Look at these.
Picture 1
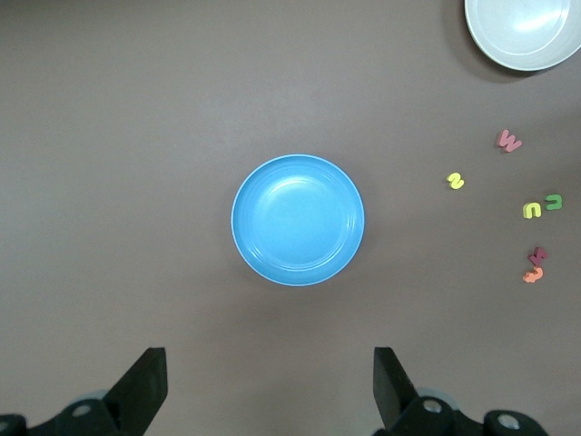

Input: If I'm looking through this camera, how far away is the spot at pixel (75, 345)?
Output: That's 56.3 centimeters.
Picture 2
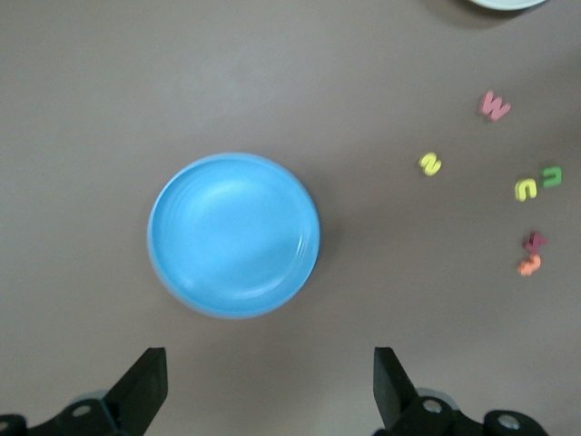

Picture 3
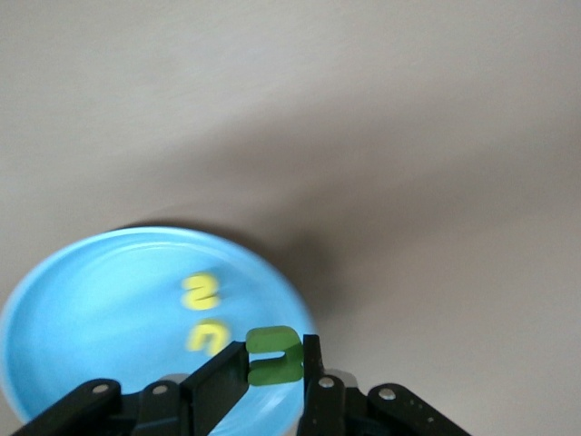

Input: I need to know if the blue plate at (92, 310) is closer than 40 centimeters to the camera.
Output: yes
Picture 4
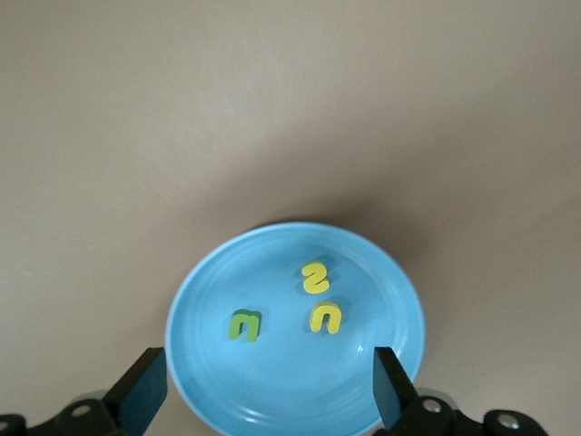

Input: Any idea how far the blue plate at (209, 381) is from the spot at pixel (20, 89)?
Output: Looks like 25.8 centimeters.
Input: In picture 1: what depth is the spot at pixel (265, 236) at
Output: Roughly 54.1 centimeters.
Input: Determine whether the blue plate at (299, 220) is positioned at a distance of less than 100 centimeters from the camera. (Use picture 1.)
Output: yes
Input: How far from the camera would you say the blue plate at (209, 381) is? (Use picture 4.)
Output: The camera is 28.7 centimeters from the blue plate at (209, 381).
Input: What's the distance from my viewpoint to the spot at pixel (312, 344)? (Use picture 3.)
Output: The camera is 14.9 centimeters from the spot at pixel (312, 344).
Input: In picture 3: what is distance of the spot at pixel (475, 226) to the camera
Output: Maybe 24.8 centimeters.
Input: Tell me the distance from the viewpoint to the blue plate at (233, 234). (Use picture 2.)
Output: 42.8 centimeters.
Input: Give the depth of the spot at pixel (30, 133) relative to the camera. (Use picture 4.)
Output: 24.9 centimeters, roughly.
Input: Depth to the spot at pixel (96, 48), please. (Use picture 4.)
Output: The camera is 23.8 centimeters from the spot at pixel (96, 48).
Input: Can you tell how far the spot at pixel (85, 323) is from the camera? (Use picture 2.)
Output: Depth: 44.7 centimeters.
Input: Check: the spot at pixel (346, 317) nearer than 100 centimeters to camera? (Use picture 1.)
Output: yes
